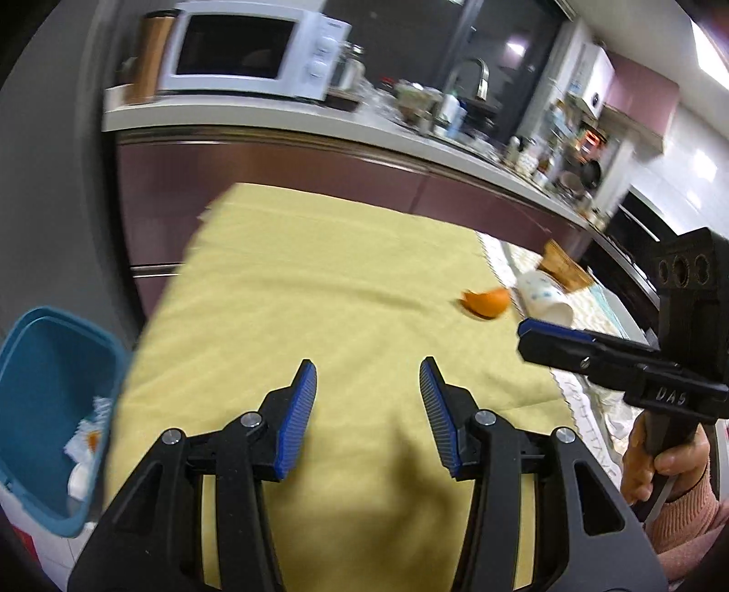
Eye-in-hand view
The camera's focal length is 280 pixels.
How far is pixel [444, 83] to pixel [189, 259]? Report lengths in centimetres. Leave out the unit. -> 150.6
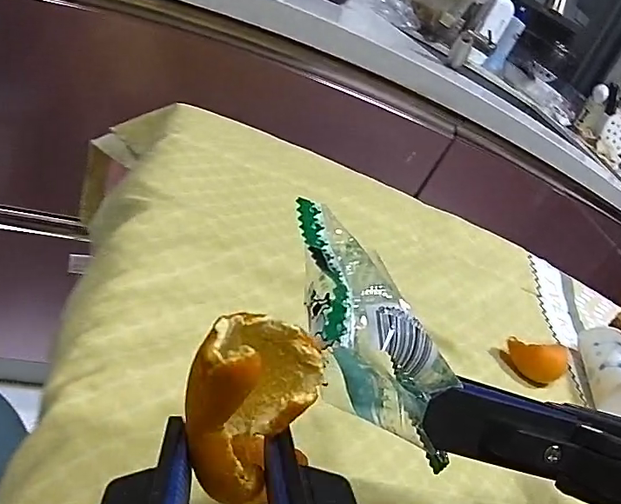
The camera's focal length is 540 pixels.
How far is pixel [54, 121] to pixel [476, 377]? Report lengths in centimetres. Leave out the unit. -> 54.1
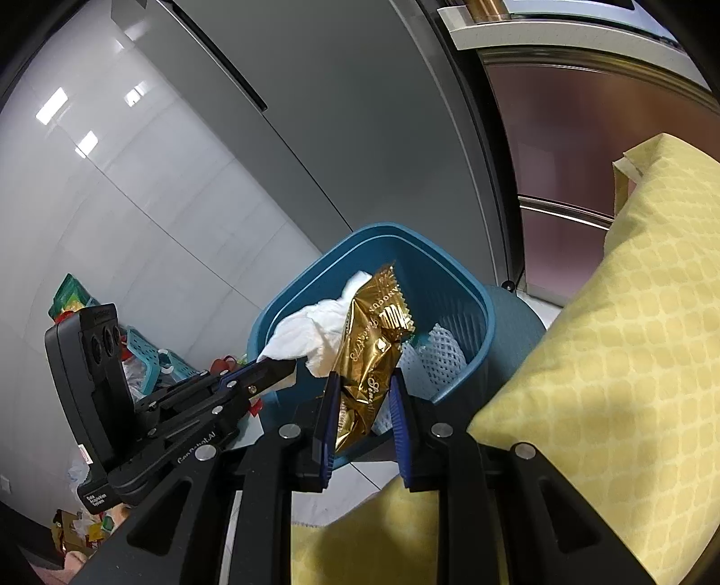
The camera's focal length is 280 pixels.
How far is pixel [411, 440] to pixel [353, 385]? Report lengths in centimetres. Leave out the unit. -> 5.5
